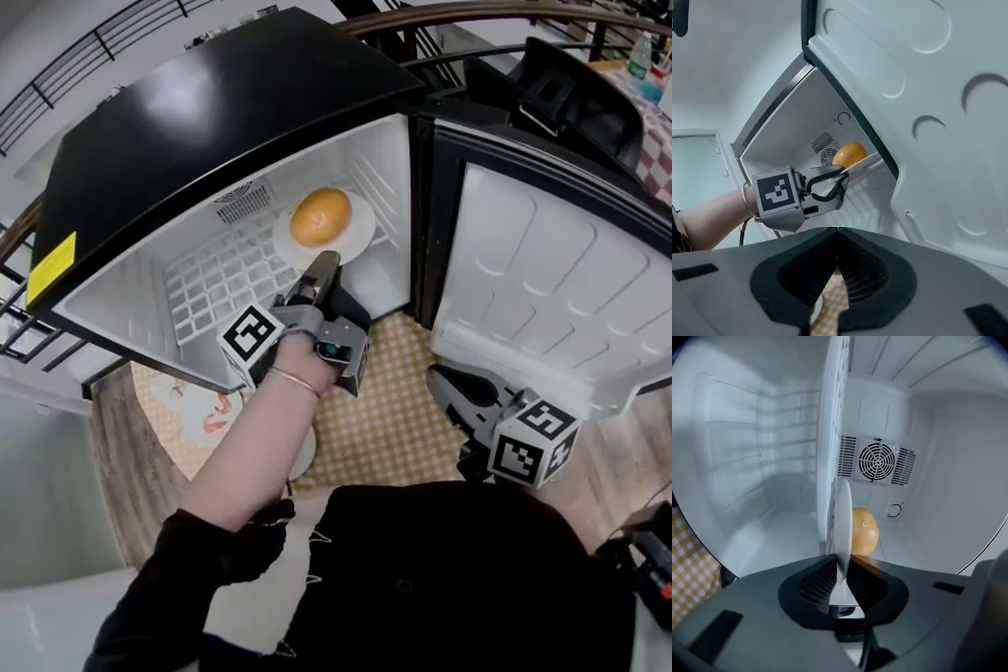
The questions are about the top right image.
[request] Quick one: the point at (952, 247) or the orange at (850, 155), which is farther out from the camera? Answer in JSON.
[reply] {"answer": "orange at (850, 155)"}
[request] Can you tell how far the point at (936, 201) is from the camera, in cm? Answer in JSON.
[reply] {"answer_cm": 12.3}
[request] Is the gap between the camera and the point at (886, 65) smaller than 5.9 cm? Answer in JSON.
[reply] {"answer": false}
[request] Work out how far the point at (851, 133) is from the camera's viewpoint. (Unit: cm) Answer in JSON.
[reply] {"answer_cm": 45.0}
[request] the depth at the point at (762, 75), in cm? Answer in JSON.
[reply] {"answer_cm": 122.7}
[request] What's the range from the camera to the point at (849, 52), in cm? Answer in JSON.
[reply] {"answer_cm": 12.9}
